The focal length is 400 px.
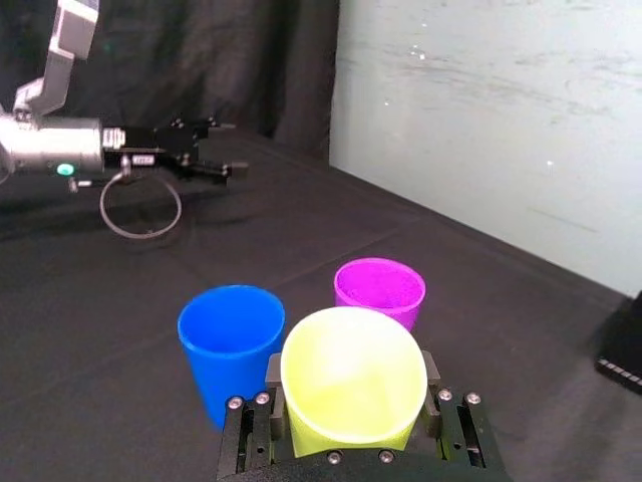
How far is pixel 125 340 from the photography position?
32.8 cm

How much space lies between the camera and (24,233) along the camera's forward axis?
0.467 metres

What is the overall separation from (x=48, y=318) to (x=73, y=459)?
154 mm

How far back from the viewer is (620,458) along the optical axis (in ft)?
0.859

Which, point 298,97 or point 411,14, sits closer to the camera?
point 411,14

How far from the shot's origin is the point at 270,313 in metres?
0.261

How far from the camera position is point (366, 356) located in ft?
0.598

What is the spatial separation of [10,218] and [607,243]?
88.5 cm

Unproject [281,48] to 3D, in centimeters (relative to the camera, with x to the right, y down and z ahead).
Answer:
(-9.9, -44.8, 88.6)

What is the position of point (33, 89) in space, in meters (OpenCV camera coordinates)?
(-0.266, -0.144, 0.358)

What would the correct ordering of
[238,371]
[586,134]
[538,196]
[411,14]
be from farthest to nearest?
[411,14] → [538,196] → [586,134] → [238,371]

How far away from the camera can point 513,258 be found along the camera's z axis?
18.85 inches

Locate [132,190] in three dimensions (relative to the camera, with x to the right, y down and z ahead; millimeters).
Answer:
(-288, -86, 589)

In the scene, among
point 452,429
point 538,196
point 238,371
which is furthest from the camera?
point 538,196

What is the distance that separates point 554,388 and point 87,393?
35.3 centimetres

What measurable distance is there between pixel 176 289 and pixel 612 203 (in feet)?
2.188

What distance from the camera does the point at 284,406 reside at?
15.7 cm

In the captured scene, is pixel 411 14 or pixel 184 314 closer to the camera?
pixel 184 314

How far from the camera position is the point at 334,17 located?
86.8 centimetres

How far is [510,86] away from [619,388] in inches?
22.52

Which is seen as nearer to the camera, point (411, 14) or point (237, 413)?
point (237, 413)

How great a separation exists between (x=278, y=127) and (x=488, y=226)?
541mm

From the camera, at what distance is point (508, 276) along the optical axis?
1.456ft
